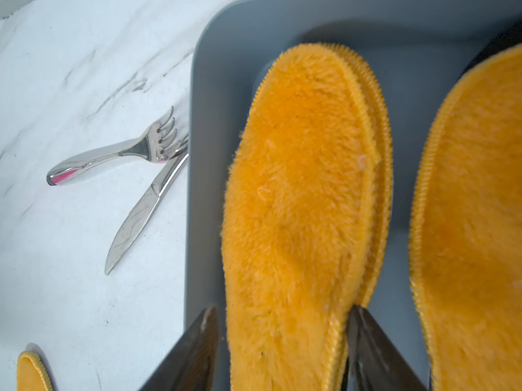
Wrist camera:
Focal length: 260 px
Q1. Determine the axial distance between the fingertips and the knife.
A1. ~10.0cm.

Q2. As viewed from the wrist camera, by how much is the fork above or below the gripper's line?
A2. 1.8cm up.

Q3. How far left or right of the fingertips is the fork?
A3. 10.6cm to the left.

